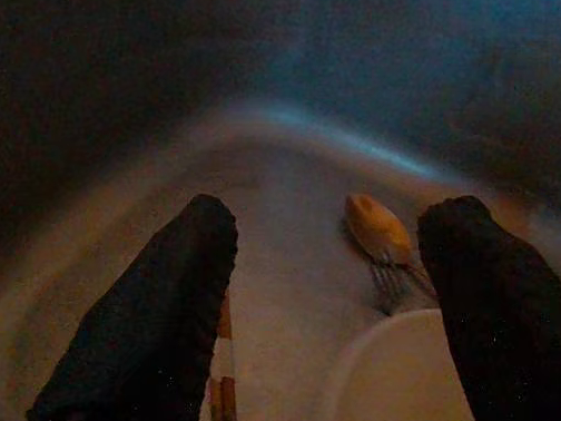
Question: Measured from the camera, is point [285, 211] farther than point [527, 344]? True or false?
Answer: True

Question: From where the camera sits, does point [481, 3] lie nearer than point [219, 94]? True or false?
Answer: True

Question: What is the true 3D distance from point [285, 211] to point [527, 344]?
Answer: 0.295 m

Question: distance camera point [60, 312]
Answer: 0.288 m

